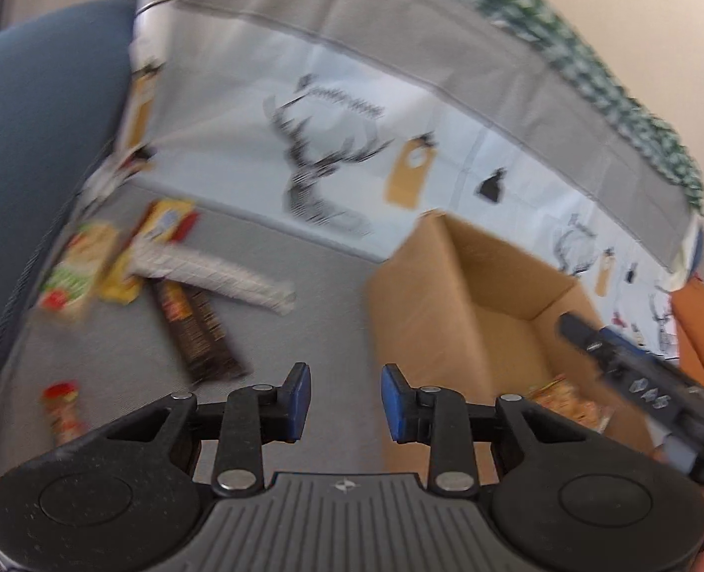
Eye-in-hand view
checking depth order, the point at (111, 139) or the open cardboard box at pixel (463, 309) nearer the camera? Reply in plain English.
Of the point at (111, 139) and the open cardboard box at pixel (463, 309), the lower depth value goes to the open cardboard box at pixel (463, 309).
From the camera, how far is the dark brown bar at pixel (198, 332) in mm? Roughly is fine. Reply in plain English.
Along the camera's viewing axis, the dark brown bar at pixel (198, 332) is 276 millimeters out.
distance from camera to the silver packet at pixel (223, 274) in mm? Roughly is fine. Reply in plain English.
Seen from the camera, the silver packet at pixel (223, 274) lies at a depth of 321 millimeters.
Which of the small red packet at pixel (61, 410) or the yellow packet at pixel (158, 234) is the shorter distance from the camera? Reply in plain English.
Checking the small red packet at pixel (61, 410) against the yellow packet at pixel (158, 234), the one with less depth is the small red packet.
Estimate how far from the lens the green packet at pixel (78, 274) is. In mm, please. Roughly is fine. Reply in plain English.
From where the picture was taken, the green packet at pixel (78, 274) is about 235 millimeters away.
Ranking the snack bag at pixel (567, 398) and the point at (102, 355) by distance from the camera, which comes out farther? Reply in plain English.
Given the snack bag at pixel (567, 398) and the point at (102, 355), the farther one from the lens is the snack bag at pixel (567, 398).
